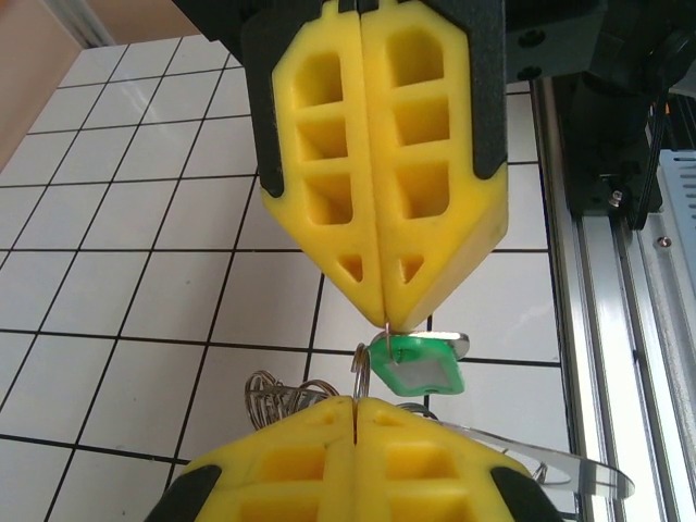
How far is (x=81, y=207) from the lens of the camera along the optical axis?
52.7 centimetres

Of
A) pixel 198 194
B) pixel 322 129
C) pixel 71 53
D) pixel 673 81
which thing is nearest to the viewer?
pixel 322 129

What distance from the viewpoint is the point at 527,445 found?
0.295 meters

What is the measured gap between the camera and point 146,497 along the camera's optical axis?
34.0 centimetres

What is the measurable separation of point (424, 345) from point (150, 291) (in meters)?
0.405

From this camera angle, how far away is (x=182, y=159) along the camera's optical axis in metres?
0.531

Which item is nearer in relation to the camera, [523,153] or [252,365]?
[252,365]

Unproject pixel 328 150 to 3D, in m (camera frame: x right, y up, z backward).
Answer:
(-0.004, 0.025, -0.095)

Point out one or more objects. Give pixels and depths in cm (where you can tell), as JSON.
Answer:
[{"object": "key", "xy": [413, 369], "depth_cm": 10.8}, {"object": "keyring", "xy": [277, 395]}]

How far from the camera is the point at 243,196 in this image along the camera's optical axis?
47.8 centimetres

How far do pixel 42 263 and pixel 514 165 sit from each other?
1.740ft

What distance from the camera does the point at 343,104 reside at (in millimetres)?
85

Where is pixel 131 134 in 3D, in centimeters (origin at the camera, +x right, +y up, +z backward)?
(-29.2, 17.5, -58.0)

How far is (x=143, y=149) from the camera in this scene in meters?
0.557

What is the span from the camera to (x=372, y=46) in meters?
0.083

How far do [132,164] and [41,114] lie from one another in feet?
0.799

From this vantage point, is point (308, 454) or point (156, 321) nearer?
point (308, 454)

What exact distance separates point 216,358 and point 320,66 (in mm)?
342
